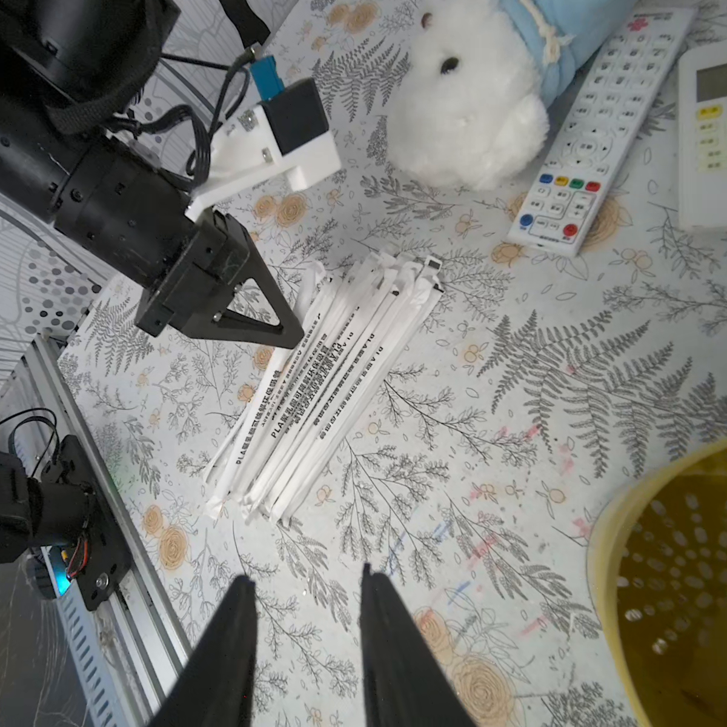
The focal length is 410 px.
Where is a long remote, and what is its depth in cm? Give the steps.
Position in the image: (635, 59)
Endpoints: (570, 108), (632, 139)
Apparent size = sqrt((632 - 570)^2 + (139 - 108)^2) = 69 px
Physical size: about 4.8 cm
Distance = focal length * physical size / apparent size = 410 * 4.8 / 69 = 28.5 cm
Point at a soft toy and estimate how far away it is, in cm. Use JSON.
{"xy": [498, 54], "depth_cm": 27.1}
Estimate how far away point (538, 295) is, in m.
0.30
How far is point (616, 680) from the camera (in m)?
0.23
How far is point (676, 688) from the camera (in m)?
0.19
